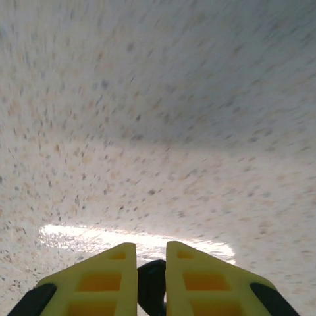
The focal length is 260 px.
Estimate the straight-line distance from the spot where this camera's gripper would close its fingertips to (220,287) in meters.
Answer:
0.03

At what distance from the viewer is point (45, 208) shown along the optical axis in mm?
173

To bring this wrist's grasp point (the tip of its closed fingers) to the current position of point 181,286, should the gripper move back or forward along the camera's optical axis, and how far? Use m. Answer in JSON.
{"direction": "back", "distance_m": 0.030}

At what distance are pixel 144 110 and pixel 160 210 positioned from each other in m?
0.07

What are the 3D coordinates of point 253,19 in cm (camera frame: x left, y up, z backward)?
(-5.5, 8.0, -15.0)

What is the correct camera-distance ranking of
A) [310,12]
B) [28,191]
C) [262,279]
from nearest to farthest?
[262,279] < [310,12] < [28,191]

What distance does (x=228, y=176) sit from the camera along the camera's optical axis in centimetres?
16.4

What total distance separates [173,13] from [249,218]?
0.439 feet

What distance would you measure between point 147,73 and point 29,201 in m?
0.12

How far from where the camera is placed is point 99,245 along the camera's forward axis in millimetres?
175

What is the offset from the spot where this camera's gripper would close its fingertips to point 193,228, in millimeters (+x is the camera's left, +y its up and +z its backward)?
(-25, -11, -78)

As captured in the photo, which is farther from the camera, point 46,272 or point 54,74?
point 46,272

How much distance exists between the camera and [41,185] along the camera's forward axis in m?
0.17

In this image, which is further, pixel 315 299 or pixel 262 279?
pixel 315 299

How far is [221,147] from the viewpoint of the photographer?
0.530ft

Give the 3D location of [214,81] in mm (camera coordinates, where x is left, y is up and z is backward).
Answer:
(-34, 46, -156)

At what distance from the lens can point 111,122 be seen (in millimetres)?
162

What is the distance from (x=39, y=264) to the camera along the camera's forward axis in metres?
0.18

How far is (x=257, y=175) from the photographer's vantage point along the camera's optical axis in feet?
0.54

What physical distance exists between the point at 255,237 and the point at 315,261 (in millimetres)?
43

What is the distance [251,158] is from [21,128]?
0.15 m

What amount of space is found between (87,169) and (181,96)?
7.6cm

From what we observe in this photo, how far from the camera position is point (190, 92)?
157 mm

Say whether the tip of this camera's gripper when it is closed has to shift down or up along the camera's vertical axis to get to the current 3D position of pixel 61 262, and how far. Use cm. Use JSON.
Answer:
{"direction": "down", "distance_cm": 3.9}

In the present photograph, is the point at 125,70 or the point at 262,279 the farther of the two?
the point at 125,70

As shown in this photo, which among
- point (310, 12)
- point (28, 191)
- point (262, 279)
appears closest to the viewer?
point (262, 279)

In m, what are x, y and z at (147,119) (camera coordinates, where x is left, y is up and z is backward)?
(0.006, 0.024, -0.161)
